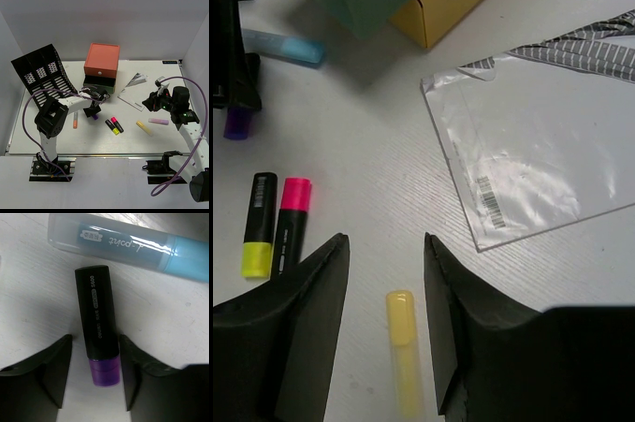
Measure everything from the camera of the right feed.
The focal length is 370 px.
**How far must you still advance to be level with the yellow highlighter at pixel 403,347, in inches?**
0.7 in or so.

